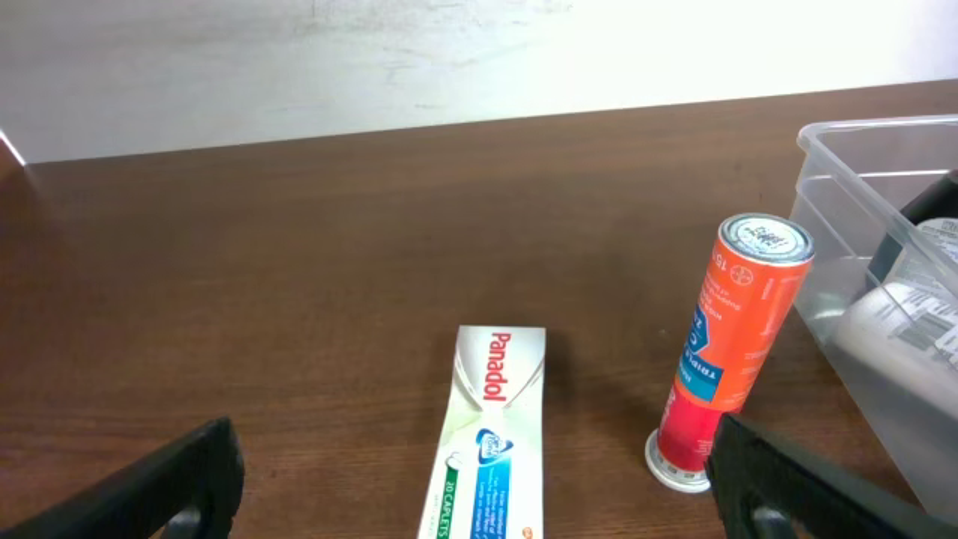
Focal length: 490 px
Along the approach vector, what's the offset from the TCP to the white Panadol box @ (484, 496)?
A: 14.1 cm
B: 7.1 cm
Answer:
B: 7.1 cm
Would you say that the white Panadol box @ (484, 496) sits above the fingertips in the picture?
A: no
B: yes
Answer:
A: no
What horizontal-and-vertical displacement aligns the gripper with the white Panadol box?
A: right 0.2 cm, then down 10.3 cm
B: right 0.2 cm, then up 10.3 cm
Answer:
A: right 0.2 cm, then down 10.3 cm
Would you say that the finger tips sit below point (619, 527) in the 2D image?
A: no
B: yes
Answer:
A: no
